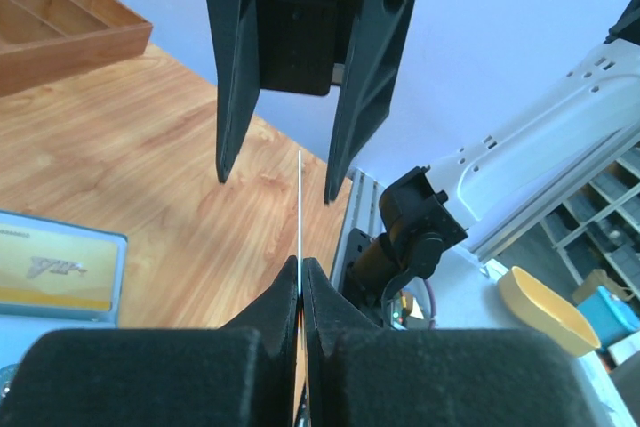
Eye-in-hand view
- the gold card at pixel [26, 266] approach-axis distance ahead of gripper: 0.048 meters.
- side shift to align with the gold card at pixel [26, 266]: 0.181 meters to the left.
